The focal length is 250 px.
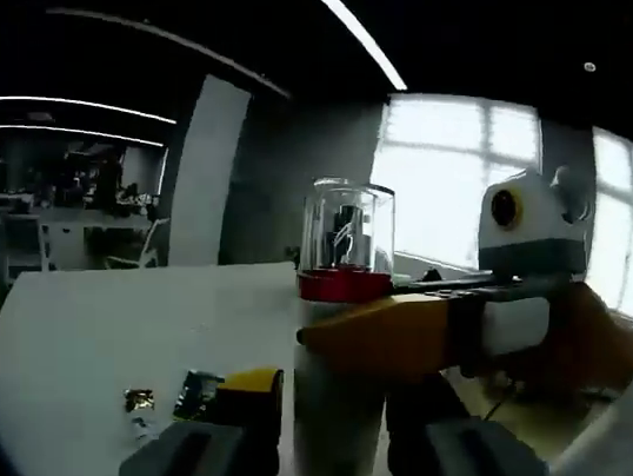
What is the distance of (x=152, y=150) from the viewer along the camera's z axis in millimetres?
4522

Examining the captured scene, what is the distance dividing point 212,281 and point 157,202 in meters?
3.156

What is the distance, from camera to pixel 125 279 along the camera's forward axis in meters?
0.799

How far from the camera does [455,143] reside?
2090mm

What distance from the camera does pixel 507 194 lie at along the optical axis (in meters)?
0.120

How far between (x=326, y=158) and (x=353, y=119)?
0.591 m

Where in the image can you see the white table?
(93,322)

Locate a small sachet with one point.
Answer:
(138, 401)

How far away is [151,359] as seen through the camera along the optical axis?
0.432 metres

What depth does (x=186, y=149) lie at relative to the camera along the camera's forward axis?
2.456 m

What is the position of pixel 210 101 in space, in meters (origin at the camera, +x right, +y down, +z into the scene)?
(-1.304, -1.644, 2.488)

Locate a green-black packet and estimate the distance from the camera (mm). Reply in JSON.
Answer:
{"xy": [197, 392], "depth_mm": 380}

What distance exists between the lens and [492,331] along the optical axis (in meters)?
0.069

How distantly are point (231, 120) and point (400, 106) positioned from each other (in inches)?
81.22

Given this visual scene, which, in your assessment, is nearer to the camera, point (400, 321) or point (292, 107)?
point (400, 321)

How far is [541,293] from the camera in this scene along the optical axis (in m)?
0.071

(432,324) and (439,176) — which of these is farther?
(439,176)

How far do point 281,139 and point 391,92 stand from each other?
1684 millimetres

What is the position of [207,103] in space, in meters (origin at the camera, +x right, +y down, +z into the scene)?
(-1.326, -1.623, 2.473)

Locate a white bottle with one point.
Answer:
(334, 422)

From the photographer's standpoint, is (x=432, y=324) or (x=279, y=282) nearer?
(x=432, y=324)
